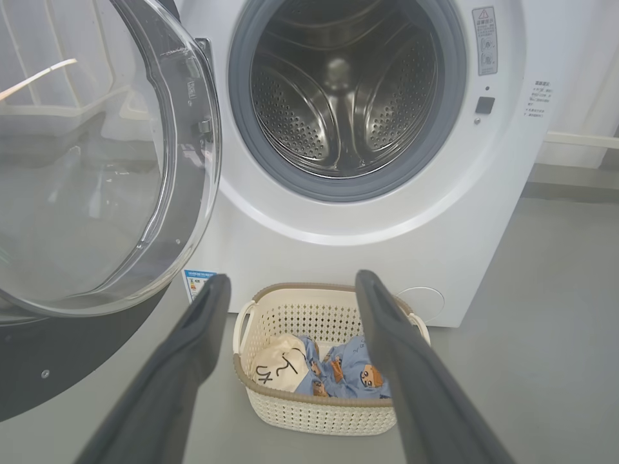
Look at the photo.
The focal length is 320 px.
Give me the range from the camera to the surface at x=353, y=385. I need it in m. 0.512 m.
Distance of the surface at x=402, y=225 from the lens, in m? Estimated at 0.547 m.
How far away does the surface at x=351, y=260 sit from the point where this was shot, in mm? Looks like 581 mm.
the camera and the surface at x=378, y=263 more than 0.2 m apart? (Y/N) Y
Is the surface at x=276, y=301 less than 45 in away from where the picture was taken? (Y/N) Y
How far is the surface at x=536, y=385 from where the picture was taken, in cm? The camera is 58.4 cm from the surface at x=536, y=385.
